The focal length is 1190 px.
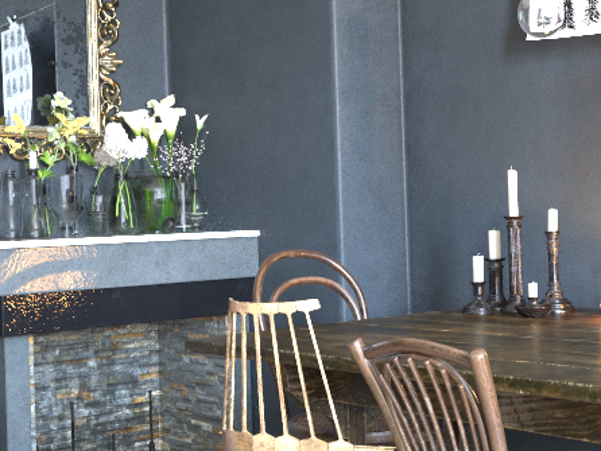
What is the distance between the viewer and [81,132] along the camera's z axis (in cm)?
461

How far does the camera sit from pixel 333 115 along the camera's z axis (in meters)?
4.06

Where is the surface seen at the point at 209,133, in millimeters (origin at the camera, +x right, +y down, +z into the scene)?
(-349, -357, 4697)

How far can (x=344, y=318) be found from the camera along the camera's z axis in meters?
4.06

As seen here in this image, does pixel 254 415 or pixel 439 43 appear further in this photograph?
pixel 254 415

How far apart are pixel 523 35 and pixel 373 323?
1.13m

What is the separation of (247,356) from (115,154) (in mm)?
1771

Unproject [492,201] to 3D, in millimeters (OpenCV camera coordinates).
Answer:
(630, -79, 3880)

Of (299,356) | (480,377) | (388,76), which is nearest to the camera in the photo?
(480,377)

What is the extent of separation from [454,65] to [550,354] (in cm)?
180

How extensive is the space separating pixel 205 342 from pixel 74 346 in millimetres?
1806

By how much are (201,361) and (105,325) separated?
0.58m

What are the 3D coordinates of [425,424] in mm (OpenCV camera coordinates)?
(211, 336, 2012)

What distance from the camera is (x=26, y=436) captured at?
13.1 feet

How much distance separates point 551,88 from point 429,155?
0.60m

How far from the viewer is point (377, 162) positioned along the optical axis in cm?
415

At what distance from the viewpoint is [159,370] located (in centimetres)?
484

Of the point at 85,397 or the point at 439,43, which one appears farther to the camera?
the point at 85,397

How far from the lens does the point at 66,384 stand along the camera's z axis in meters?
4.62

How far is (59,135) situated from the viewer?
4.58m

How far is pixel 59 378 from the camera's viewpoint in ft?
15.1

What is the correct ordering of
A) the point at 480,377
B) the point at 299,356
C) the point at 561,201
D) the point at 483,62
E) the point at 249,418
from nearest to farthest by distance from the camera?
the point at 480,377
the point at 299,356
the point at 561,201
the point at 483,62
the point at 249,418

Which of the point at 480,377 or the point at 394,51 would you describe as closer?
the point at 480,377
